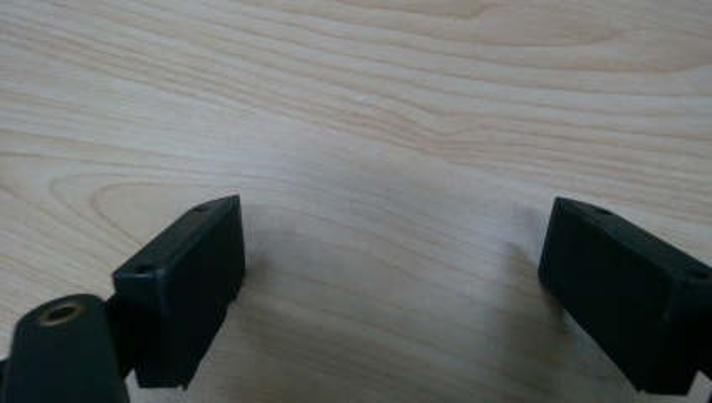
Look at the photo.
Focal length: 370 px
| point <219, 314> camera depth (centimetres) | 7.8 |
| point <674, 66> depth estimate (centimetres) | 13.7 |
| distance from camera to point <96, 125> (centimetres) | 12.6 |
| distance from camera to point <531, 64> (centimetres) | 13.8 |
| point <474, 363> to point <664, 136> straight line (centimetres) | 10.1 |
